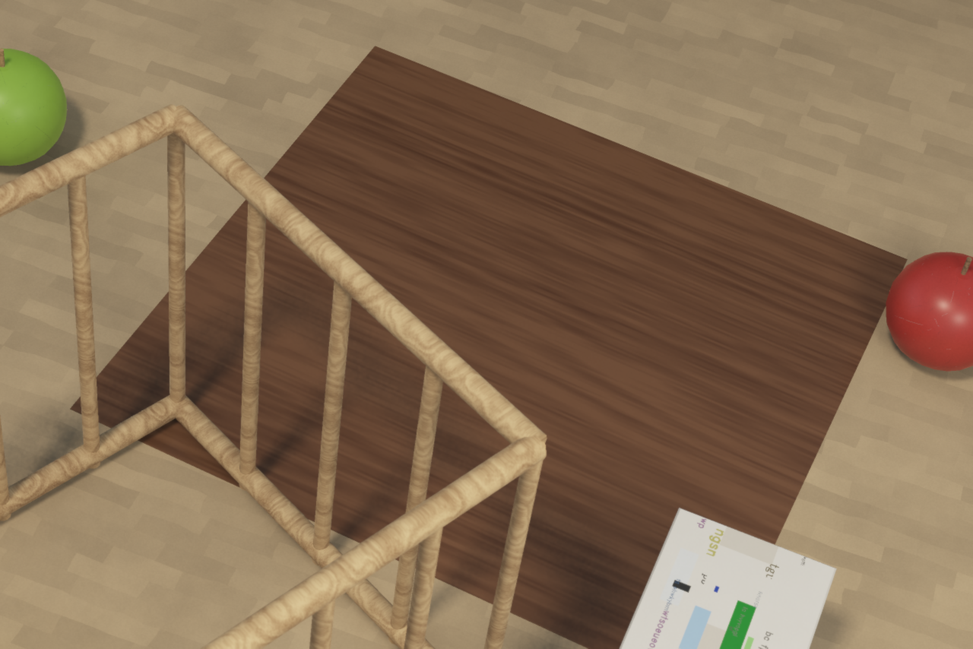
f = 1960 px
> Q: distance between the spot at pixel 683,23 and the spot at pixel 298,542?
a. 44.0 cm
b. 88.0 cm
a
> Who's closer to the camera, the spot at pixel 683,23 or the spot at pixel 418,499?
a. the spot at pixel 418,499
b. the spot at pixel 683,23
a
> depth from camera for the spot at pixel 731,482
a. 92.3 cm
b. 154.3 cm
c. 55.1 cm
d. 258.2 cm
a
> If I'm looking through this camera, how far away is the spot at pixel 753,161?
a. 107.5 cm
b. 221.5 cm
a
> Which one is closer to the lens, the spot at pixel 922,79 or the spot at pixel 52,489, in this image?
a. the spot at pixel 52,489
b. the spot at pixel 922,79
a
